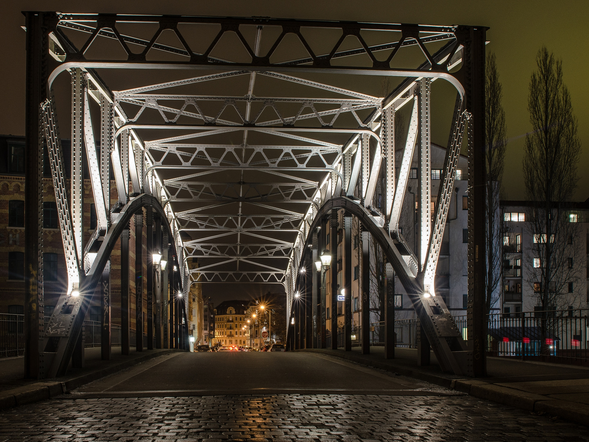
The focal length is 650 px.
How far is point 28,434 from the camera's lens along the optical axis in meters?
6.12

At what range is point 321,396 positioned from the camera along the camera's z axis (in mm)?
9111

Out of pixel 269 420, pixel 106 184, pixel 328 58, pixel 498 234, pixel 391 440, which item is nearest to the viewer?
pixel 391 440

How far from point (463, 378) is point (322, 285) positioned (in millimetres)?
14928

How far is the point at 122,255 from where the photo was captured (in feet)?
56.9

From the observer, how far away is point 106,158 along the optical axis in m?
14.5

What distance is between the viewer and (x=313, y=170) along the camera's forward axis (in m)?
24.9

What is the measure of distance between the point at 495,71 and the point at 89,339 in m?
20.2

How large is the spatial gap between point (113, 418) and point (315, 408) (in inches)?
93.3

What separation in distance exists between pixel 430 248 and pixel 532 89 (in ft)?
56.6

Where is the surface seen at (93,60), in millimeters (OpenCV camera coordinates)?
(-3397, -2711, 10900)

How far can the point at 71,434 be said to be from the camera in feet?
19.9

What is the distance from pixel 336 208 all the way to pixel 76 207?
1034cm

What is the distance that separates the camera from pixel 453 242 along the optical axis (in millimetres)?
44637

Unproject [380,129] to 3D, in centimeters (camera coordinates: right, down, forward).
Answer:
(241, -257, 1834)

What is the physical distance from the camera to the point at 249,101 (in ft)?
59.8

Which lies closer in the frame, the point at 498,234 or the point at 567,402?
the point at 567,402

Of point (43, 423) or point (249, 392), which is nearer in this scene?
point (43, 423)

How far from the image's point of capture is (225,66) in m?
11.1

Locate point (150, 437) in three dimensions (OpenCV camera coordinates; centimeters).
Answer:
(-132, 199, 595)

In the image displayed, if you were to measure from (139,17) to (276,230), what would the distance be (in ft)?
97.9

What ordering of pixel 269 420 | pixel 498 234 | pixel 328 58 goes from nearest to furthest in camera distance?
pixel 269 420 → pixel 328 58 → pixel 498 234

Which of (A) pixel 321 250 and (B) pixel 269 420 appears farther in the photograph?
(A) pixel 321 250
